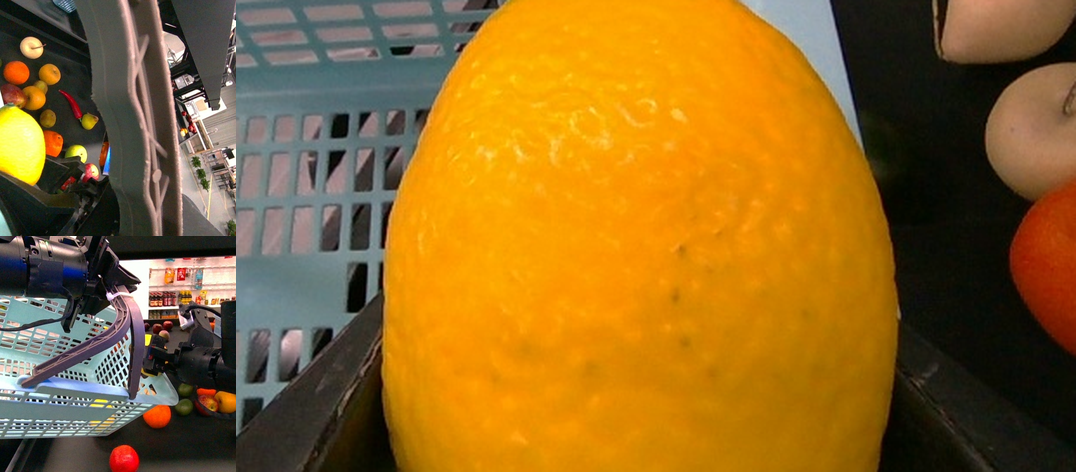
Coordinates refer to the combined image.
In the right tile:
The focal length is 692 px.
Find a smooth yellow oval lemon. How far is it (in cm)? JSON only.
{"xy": [634, 263], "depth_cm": 6.2}
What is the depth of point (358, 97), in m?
0.33
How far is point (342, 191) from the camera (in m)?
0.32
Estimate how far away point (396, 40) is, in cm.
31.2
